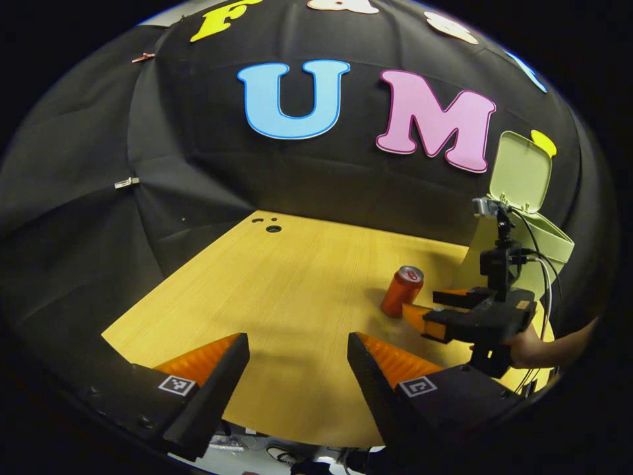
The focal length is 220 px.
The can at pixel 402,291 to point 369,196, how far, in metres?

0.386 metres

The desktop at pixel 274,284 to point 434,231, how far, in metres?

0.573 metres

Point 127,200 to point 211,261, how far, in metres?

0.454 metres

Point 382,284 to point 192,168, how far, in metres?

0.791 metres

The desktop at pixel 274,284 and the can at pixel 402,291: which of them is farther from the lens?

The desktop

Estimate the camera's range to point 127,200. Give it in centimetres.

52.1 centimetres

